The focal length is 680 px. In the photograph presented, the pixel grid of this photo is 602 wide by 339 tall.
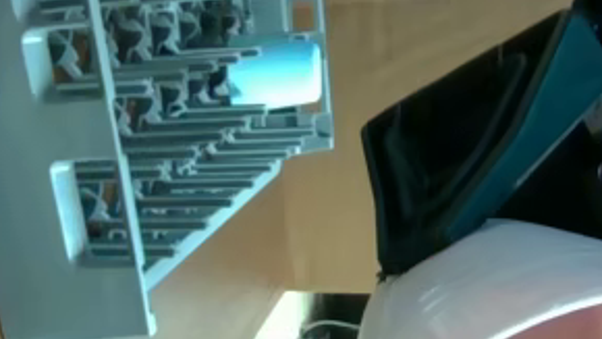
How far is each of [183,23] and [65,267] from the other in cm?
31.7

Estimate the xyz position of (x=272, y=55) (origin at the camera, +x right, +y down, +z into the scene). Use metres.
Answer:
(-0.027, -0.108, 0.666)

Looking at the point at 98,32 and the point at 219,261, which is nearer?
the point at 98,32

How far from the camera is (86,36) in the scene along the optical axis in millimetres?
367

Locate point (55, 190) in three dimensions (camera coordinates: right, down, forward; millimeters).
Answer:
(-137, 12, 380)

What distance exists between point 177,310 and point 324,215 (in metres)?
0.36

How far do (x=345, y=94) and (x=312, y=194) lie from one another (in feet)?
0.49

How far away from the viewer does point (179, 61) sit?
617mm

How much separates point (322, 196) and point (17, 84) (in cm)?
62.4

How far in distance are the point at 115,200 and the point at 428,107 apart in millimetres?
256

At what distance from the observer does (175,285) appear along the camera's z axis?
0.64 meters

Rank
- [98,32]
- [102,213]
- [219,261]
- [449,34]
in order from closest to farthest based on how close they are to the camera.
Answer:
[98,32] → [102,213] → [219,261] → [449,34]

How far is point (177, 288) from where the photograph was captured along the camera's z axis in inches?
25.37

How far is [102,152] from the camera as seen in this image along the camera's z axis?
1.210 ft

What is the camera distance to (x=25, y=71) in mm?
365

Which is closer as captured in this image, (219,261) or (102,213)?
(102,213)

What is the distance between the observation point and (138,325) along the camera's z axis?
15.53 inches

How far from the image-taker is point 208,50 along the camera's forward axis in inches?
25.81

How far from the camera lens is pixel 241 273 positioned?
812 mm

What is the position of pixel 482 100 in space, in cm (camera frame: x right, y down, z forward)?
(4.3, -1.6, 16.1)

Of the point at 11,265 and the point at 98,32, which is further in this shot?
the point at 11,265

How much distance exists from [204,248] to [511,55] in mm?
577

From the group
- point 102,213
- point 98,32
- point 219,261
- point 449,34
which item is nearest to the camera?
point 98,32
